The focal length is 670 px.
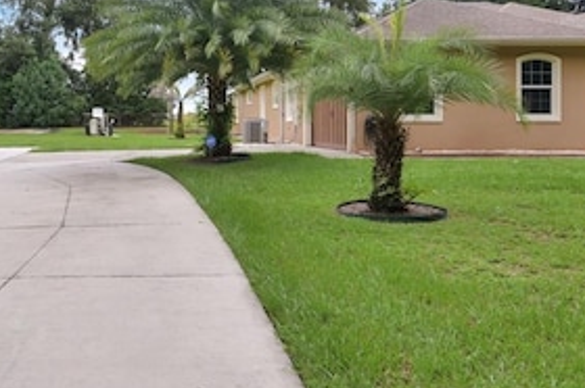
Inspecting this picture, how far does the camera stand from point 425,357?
13.3 feet

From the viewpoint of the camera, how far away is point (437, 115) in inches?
717

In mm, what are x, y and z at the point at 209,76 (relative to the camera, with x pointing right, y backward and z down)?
(-1869, -14731, -2654)

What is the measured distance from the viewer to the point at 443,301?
17.3 ft

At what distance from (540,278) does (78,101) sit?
38.4m

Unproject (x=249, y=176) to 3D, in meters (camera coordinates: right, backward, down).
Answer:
(-0.85, -12.56, -0.35)

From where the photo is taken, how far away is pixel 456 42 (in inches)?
358

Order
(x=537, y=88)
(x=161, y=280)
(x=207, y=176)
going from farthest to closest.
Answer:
(x=537, y=88)
(x=207, y=176)
(x=161, y=280)

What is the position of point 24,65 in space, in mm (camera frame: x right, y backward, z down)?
(-17620, -40925, -8442)

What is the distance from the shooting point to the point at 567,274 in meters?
6.39

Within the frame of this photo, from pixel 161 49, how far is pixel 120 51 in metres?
1.19

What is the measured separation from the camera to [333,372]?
3.88 meters

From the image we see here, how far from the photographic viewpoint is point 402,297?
530 centimetres

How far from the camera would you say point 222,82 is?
14.9 m

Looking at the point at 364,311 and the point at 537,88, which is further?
the point at 537,88

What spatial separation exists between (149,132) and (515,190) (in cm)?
3232

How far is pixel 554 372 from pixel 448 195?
6829mm

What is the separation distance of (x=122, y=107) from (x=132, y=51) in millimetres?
30572

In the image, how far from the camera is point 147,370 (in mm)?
3691

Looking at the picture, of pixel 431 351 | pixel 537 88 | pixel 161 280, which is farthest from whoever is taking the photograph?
pixel 537 88

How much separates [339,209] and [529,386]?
553 cm

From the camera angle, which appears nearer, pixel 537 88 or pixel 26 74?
pixel 537 88

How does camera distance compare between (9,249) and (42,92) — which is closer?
(9,249)
